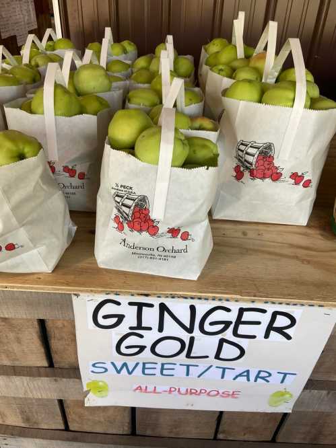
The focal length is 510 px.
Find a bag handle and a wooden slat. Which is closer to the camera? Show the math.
Bag handle: pixel (299, 91), depth ≈ 77.3 cm
Wooden slat: pixel (97, 418), depth ≈ 103.5 cm
Compare the depths: 77.3 < 103.5
Answer: bag handle
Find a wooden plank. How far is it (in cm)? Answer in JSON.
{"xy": [176, 423], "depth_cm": 103.6}
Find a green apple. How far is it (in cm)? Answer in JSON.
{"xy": [153, 144], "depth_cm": 68.9}
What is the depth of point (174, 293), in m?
0.759
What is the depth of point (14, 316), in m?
0.824
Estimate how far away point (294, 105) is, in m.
0.775
